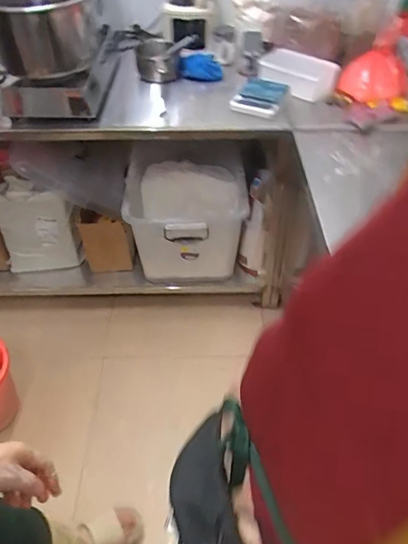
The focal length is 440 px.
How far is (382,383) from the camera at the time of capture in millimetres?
456

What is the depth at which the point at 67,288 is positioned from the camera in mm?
1738

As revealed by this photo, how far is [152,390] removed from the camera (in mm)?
1595

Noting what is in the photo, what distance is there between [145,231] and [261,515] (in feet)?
3.70

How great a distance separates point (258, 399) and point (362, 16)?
1322 mm

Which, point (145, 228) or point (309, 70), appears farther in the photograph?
point (145, 228)

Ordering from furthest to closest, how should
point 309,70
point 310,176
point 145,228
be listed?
point 145,228 > point 309,70 > point 310,176

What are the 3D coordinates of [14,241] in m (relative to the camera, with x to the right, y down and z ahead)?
(-0.703, -0.115, 1.657)

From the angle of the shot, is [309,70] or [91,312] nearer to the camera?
[309,70]

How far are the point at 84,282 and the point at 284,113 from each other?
986 millimetres

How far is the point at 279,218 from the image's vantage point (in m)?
1.56

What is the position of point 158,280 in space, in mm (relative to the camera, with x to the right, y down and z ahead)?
(-172, 32, 1674)

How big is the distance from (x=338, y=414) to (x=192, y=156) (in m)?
1.45

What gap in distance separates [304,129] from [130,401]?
3.582 feet

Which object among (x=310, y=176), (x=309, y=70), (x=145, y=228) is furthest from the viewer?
(x=145, y=228)

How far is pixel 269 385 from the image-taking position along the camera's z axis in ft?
1.66

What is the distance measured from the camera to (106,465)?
4.985ft

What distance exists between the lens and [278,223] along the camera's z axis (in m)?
1.58

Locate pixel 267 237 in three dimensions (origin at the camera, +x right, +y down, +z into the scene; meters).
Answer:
(0.236, -0.127, 1.623)

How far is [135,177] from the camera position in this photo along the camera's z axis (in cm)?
184.0

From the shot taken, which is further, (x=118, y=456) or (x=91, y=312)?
(x=91, y=312)

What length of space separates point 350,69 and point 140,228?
0.83m

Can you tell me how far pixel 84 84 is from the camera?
1.22 meters
